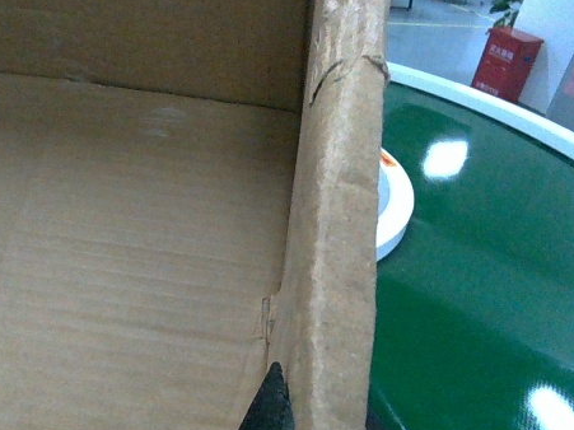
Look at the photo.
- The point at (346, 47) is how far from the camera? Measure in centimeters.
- 10 centimeters
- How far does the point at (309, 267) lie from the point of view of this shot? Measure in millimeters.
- 81 millimeters
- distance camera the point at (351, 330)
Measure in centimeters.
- 8 centimeters
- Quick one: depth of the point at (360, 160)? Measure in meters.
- 0.09 meters
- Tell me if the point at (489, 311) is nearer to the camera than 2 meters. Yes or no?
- Yes
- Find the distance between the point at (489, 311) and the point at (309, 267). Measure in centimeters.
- 69 centimeters
